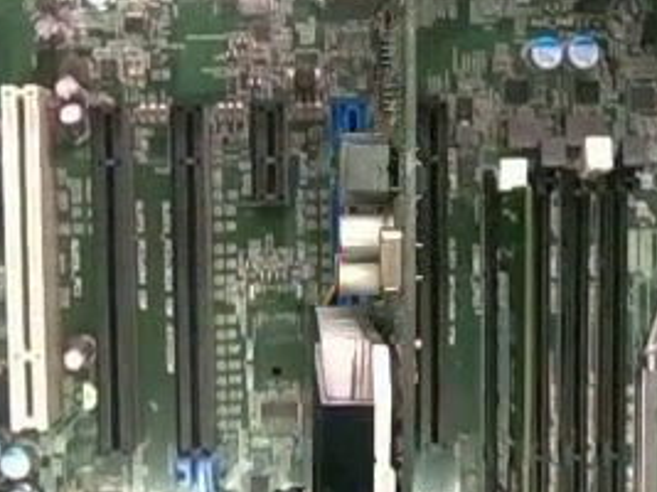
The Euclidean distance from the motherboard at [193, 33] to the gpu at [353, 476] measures 15.1 centimeters.
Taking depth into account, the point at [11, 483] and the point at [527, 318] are 14.3 centimeters apart.
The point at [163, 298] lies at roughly 25.3 centimeters from the camera.
